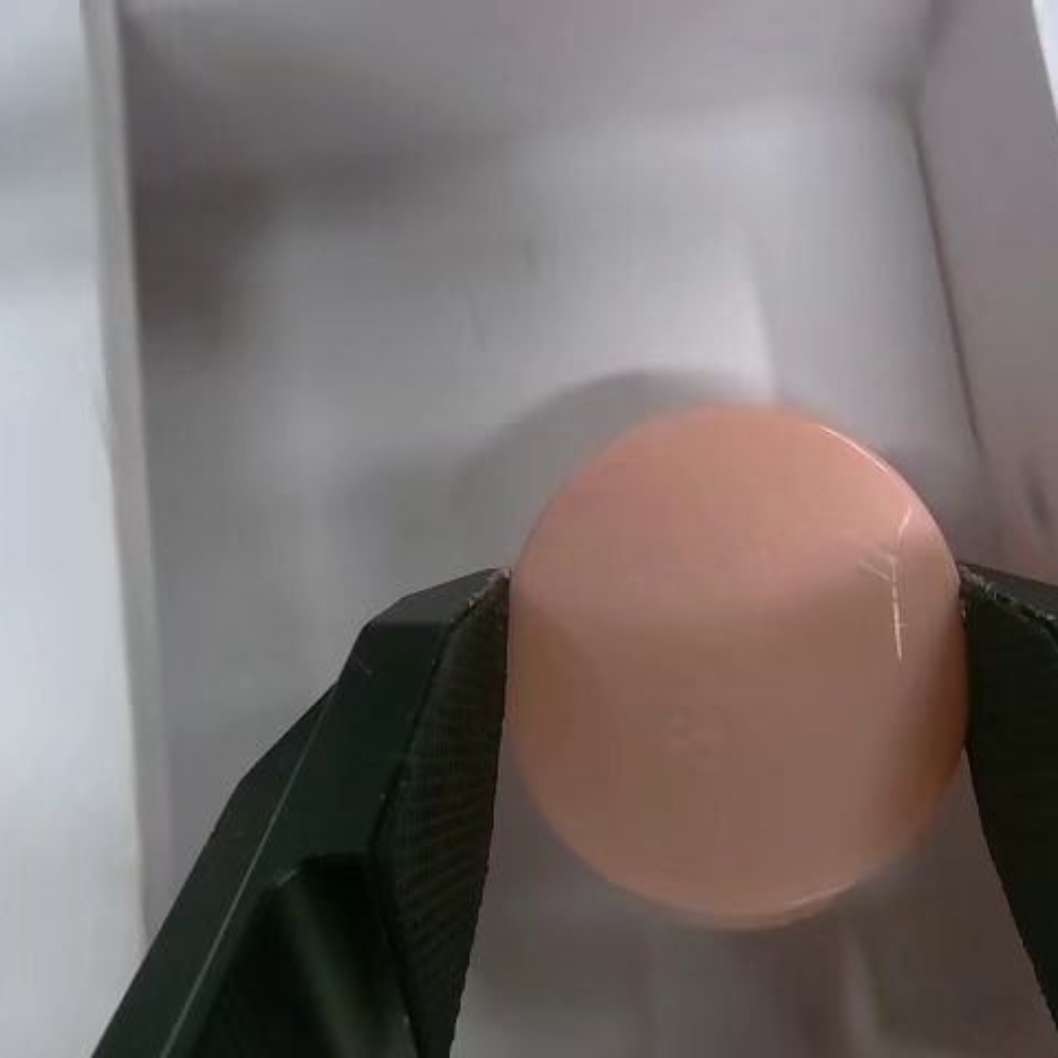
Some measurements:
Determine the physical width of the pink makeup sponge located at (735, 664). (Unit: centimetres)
5 centimetres

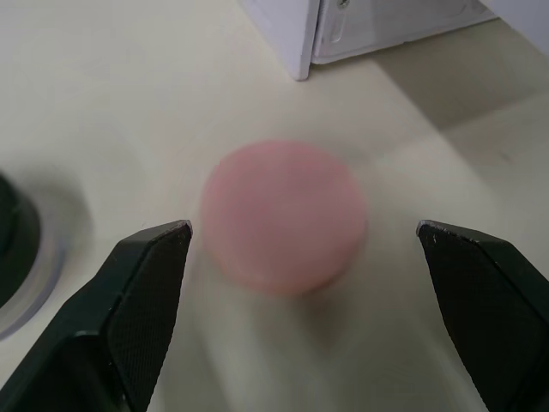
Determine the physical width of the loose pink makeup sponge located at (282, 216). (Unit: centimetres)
5 centimetres

